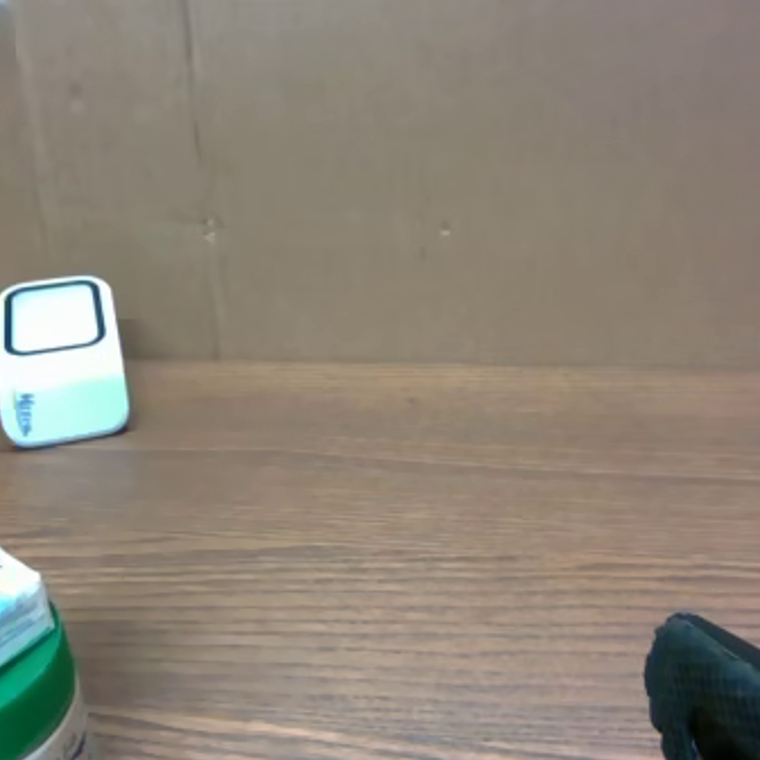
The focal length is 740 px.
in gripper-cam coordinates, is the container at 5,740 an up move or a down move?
down
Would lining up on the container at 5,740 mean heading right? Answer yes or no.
No
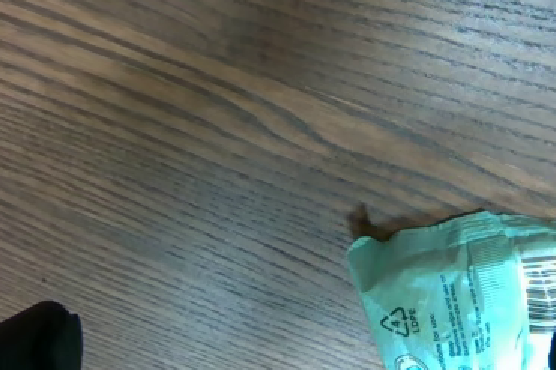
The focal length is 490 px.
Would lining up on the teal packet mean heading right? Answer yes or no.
Yes
